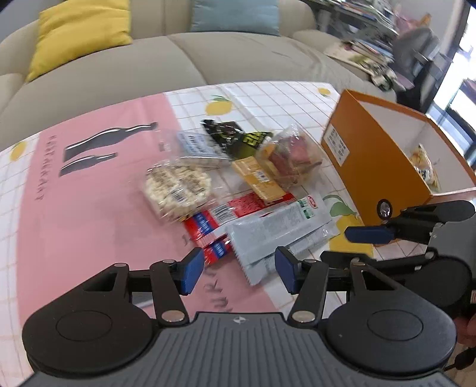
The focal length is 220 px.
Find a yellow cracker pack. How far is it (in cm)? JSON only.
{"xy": [257, 179], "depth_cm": 26.1}
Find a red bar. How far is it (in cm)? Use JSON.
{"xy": [237, 211], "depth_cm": 24.6}
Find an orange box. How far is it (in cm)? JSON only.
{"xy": [366, 167], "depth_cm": 26.4}
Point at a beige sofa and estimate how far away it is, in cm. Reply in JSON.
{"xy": [149, 65], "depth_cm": 49.3}
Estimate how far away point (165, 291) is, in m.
0.074
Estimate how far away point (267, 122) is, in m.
0.377
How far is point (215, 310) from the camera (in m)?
0.189
